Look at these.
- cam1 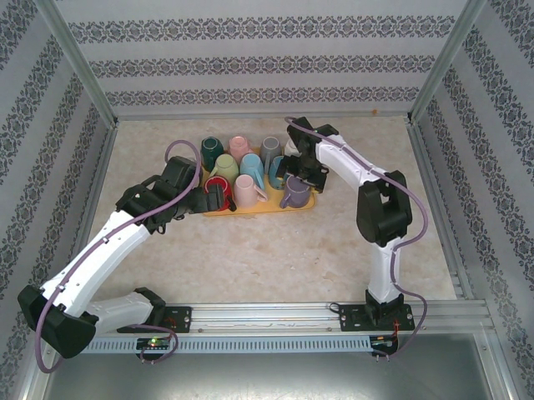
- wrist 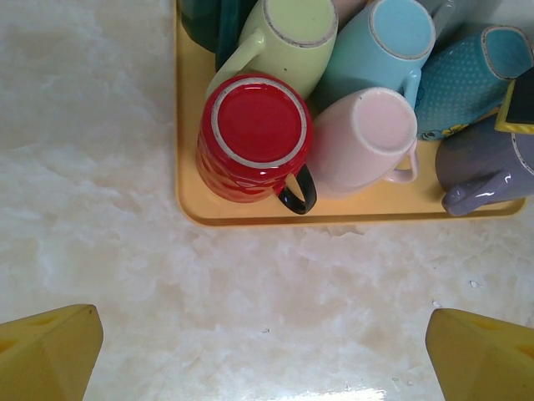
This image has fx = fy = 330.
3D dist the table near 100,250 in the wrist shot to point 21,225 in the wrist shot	68 millimetres
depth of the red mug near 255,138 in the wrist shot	232 millimetres
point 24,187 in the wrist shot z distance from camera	280 millimetres
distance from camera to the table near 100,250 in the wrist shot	283 millimetres
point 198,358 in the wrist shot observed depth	285 millimetres
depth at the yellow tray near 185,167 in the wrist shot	305 millimetres
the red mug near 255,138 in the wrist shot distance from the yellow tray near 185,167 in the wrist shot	98 millimetres
